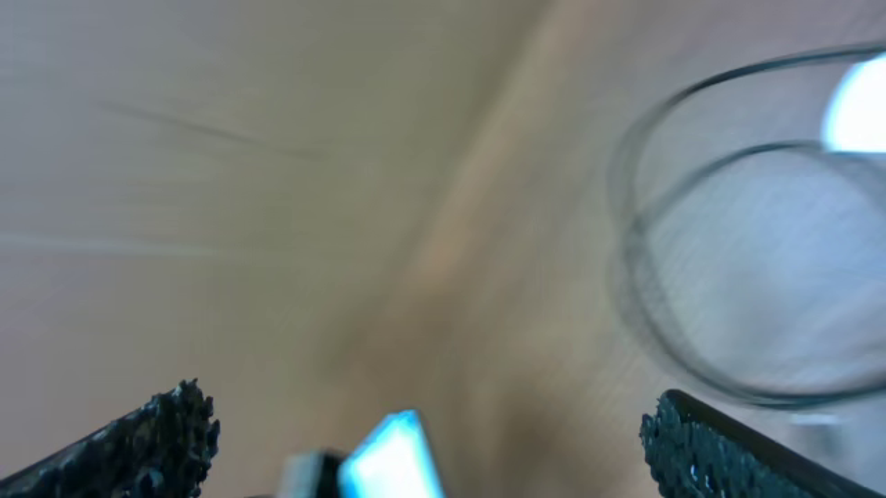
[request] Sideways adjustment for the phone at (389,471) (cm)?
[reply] Left by 3.5 cm
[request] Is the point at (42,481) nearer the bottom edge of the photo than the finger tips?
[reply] Yes
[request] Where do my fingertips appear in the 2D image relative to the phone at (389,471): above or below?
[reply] Above
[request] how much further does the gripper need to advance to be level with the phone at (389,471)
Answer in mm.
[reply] 149 mm
